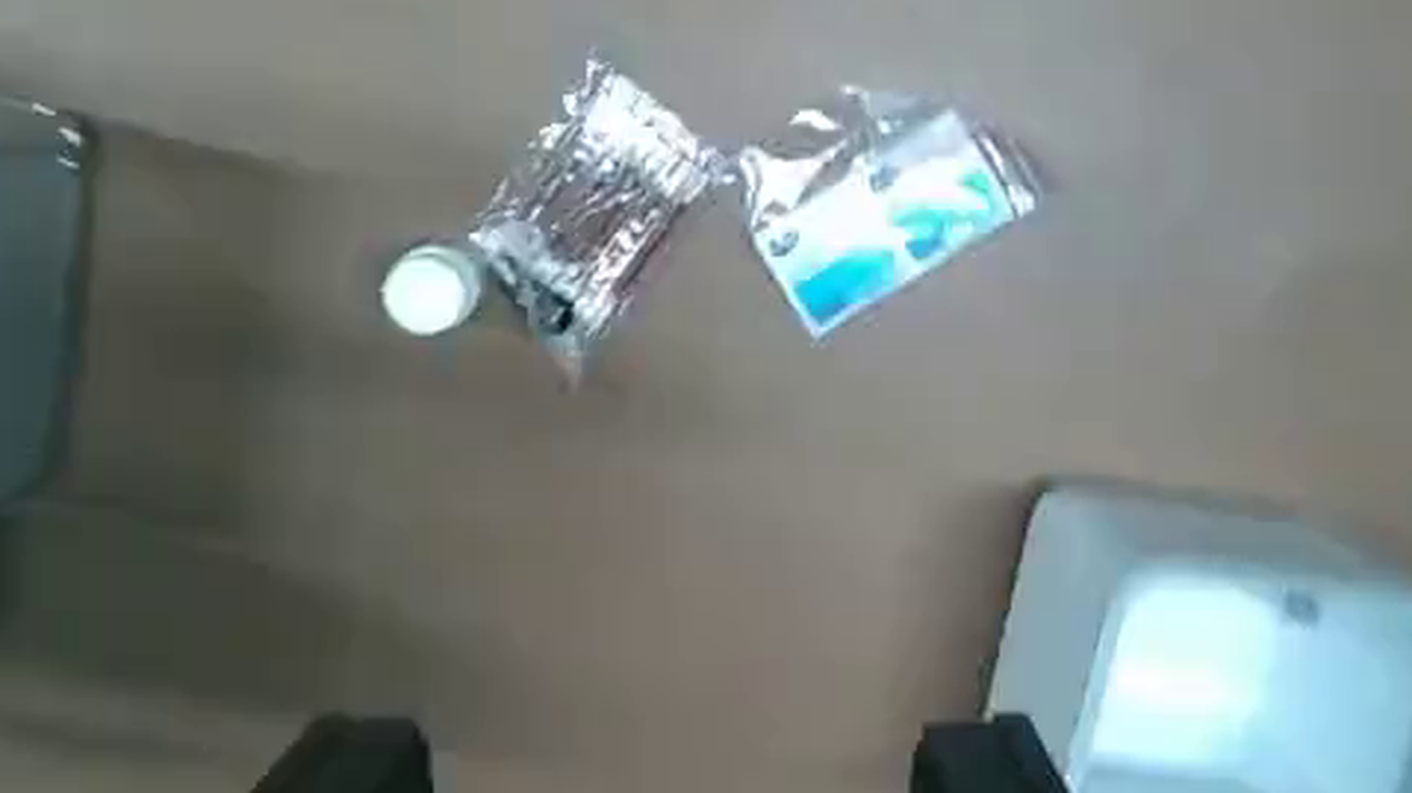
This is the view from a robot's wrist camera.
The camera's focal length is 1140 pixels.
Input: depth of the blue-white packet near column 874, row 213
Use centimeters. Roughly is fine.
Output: roughly 49 cm
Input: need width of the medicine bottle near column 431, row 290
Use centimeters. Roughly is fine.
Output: roughly 4 cm
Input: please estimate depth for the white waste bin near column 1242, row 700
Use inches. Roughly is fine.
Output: roughly 21 in
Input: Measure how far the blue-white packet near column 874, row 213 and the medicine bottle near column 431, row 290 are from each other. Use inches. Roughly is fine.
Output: roughly 7 in
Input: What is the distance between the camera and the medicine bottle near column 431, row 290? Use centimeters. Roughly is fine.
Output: roughly 43 cm
